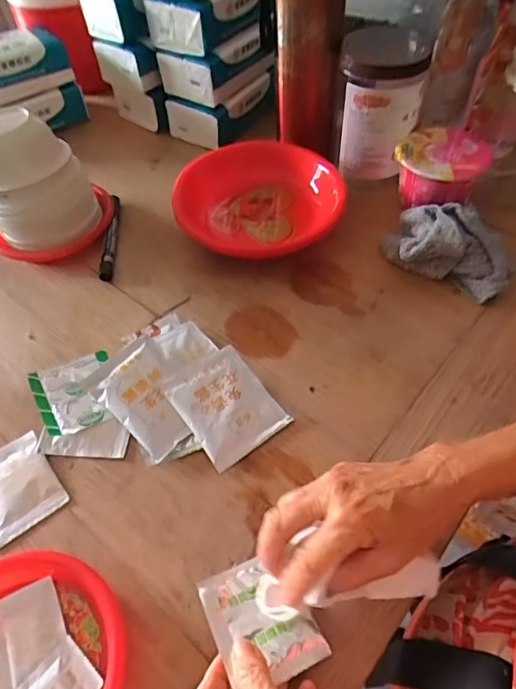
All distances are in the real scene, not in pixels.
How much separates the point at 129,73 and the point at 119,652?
656 millimetres

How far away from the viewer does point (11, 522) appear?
38.5 centimetres

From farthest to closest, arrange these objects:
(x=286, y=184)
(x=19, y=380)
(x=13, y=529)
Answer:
(x=286, y=184) → (x=19, y=380) → (x=13, y=529)

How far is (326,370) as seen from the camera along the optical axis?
468mm

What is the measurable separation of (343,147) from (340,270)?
0.16 m

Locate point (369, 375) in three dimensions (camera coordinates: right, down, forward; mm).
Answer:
(106, 29, 461)

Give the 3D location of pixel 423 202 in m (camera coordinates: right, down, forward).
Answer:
(0.188, -0.161, 0.551)

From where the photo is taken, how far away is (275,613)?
0.33 meters

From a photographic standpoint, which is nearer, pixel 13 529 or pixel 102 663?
pixel 102 663

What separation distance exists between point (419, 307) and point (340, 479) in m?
0.25

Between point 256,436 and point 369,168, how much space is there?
14.38 inches

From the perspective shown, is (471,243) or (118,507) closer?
(118,507)

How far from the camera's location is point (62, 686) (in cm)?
31.8

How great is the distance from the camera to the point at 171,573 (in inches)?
14.32

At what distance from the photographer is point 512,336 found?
1.553 ft

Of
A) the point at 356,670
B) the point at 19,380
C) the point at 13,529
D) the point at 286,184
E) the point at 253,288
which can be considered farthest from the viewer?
the point at 286,184

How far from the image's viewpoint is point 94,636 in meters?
0.34

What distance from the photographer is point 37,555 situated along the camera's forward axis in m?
0.36

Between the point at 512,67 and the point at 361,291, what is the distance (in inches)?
10.60

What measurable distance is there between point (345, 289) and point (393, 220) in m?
0.13

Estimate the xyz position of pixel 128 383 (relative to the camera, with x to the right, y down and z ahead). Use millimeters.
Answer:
(-115, 34, 429)

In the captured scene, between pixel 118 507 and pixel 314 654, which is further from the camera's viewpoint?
pixel 118 507

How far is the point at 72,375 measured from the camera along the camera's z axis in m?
0.46
